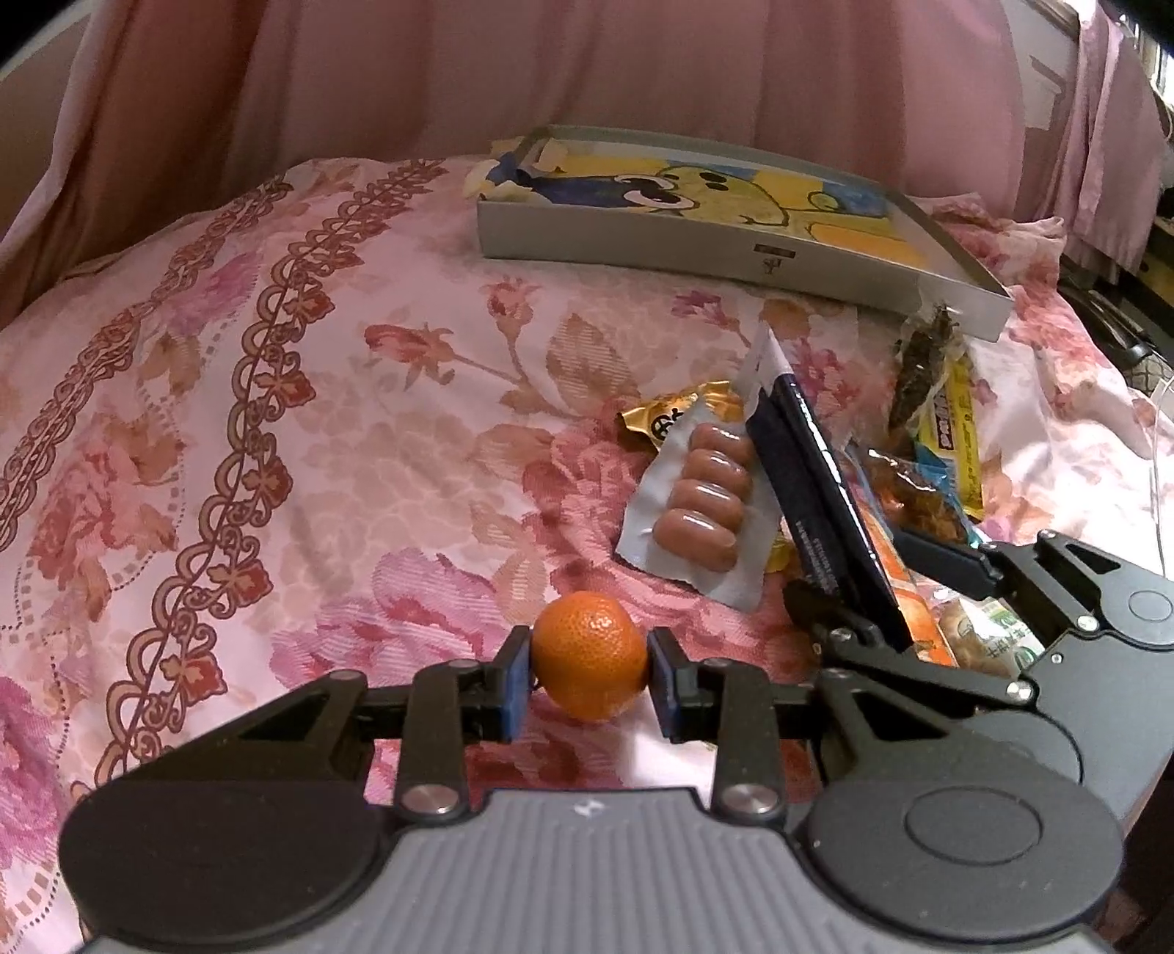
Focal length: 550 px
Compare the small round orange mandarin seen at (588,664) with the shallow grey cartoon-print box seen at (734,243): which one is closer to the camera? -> the small round orange mandarin
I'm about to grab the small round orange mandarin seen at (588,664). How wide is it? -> about 3.1 cm
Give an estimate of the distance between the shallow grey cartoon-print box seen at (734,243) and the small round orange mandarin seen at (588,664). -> about 24.6 cm
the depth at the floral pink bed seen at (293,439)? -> about 22.3 cm
